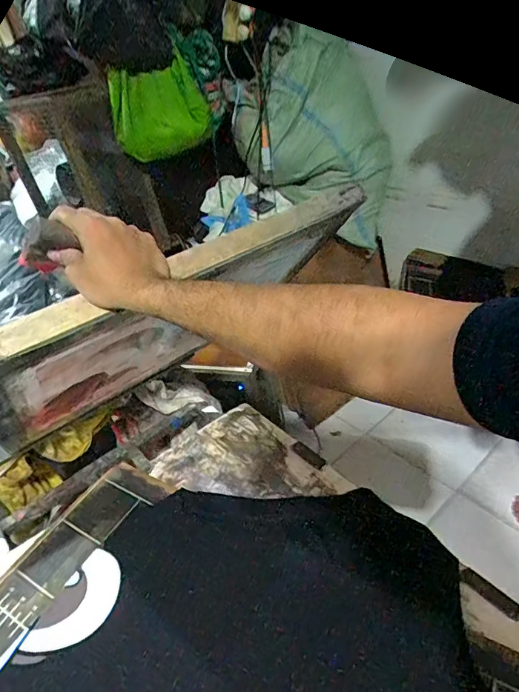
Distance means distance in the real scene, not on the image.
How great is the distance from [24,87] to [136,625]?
1505 mm

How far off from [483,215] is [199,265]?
1407mm

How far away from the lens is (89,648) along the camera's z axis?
25.60 inches

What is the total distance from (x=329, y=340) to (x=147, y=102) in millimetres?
1264

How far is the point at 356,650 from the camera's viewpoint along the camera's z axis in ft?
2.001

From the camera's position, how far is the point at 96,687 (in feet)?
2.022

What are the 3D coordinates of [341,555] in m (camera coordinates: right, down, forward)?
(0.126, 0.322, 0.698)

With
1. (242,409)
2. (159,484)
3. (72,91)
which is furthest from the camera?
(72,91)

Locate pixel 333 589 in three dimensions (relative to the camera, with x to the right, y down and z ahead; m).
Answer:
(0.108, 0.357, 0.666)

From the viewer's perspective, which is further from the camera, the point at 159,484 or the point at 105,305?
the point at 159,484

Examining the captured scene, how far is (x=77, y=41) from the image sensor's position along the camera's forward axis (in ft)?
3.905

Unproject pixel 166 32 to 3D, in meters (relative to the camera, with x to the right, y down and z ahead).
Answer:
(-0.241, -0.812, 1.177)

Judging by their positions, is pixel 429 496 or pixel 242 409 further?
pixel 429 496

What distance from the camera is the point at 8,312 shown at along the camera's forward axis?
1320 mm

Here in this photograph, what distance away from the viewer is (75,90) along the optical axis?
1.297m

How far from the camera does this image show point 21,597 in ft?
2.332

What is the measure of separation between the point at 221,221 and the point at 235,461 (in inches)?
39.30

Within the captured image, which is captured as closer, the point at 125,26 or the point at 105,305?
the point at 105,305

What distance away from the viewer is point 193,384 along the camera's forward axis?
110.0 cm

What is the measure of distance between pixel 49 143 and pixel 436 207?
1497 millimetres

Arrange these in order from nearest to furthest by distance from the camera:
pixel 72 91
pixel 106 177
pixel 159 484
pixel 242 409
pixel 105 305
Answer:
1. pixel 105 305
2. pixel 159 484
3. pixel 242 409
4. pixel 72 91
5. pixel 106 177

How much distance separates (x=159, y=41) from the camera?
1193mm

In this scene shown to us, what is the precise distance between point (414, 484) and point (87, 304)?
1.424 m
